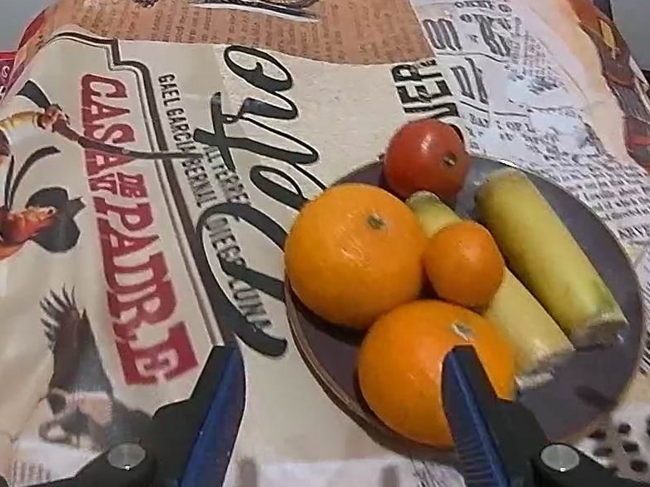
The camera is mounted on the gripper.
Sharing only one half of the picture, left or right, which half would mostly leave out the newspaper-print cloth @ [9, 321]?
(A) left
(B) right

B

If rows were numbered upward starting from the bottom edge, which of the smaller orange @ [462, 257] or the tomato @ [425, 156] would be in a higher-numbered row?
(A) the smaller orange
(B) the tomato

B

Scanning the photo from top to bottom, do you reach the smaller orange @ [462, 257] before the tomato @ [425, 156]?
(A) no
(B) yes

A

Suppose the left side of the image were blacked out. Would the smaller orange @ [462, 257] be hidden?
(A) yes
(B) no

B

